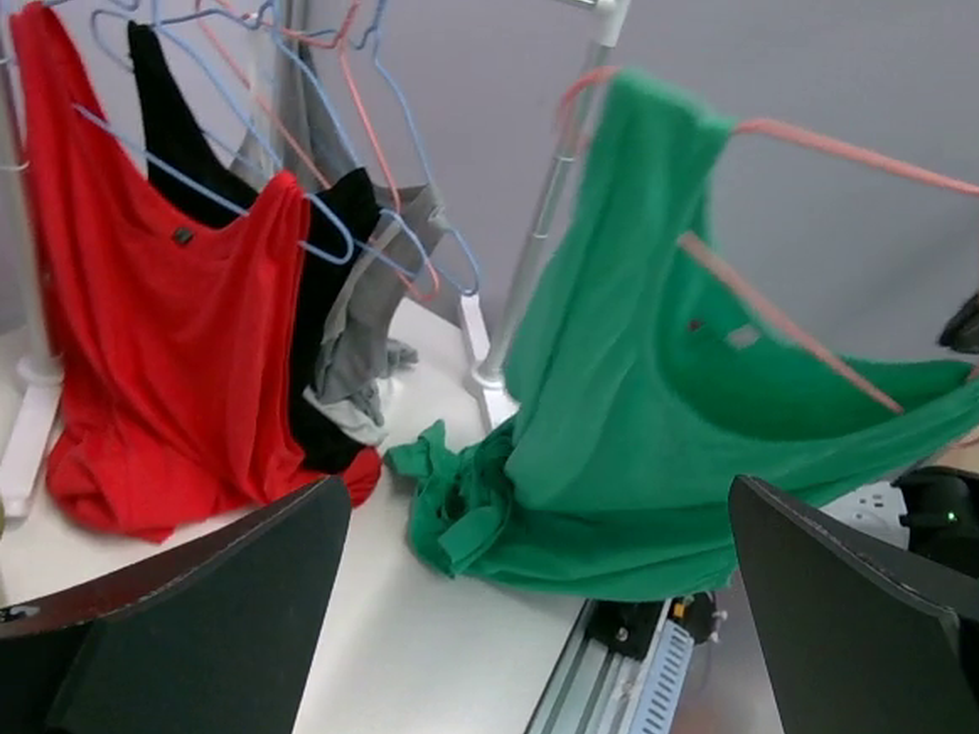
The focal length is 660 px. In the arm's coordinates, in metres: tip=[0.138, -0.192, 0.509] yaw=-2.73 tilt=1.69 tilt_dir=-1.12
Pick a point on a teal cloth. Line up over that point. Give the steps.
Teal cloth: at (593, 495)
Spot straight below the gripper: below the image
Gap right in the image ≈ 0.131 m
Gap up in the image ≈ 0.233 m
Image right, in the arm's axes = (cos(yaw), sin(yaw)) = (cos(-2.73), sin(-2.73)) = (-0.916, -0.400)
Image up, in the arm's axes = (-sin(yaw), cos(yaw)) = (0.400, -0.916)
Move = gap right * image right + gap up * image up = 0.131 * (-0.916, -0.400) + 0.233 * (0.400, -0.916) = (-0.027, -0.266) m
Target = tip + move = (0.138, -0.192) + (-0.027, -0.266) = (0.111, -0.458) m
Length of the move = sqrt((-0.027)^2 + (-0.266)^2) = 0.267 m
Lined up before the move (within 0.02 m)? 0.267 >= 0.02, so no
